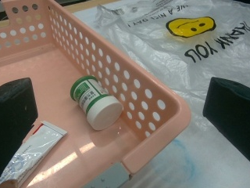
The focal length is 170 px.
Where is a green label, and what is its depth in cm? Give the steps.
Pixel: (86, 95)
Edges: (78, 102), (98, 84)
Size in pixels = sqrt((98 - 78)^2 + (102 - 84)^2) = 27 px
Physical size: about 3.1 cm
Depth = focal length * physical size / size in pixels = 170 * 3.1 / 27 = 19.5 cm
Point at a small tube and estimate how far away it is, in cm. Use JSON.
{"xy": [30, 154], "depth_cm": 16.8}
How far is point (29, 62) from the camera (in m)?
0.279
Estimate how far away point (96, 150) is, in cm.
18.1
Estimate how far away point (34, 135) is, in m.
0.183
